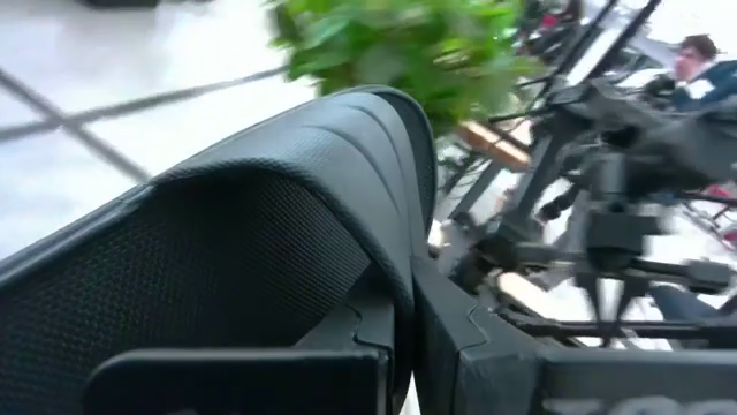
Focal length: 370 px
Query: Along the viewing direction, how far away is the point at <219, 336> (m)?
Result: Approx. 0.109m.
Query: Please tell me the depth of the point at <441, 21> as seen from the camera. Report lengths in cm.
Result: Approx. 25.3cm.
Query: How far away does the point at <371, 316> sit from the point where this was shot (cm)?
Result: Approx. 6.9cm.
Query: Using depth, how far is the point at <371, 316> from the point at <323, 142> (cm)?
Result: Approx. 4.2cm.
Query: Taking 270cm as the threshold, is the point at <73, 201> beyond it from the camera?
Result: No.
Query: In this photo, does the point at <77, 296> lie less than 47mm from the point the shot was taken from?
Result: No.
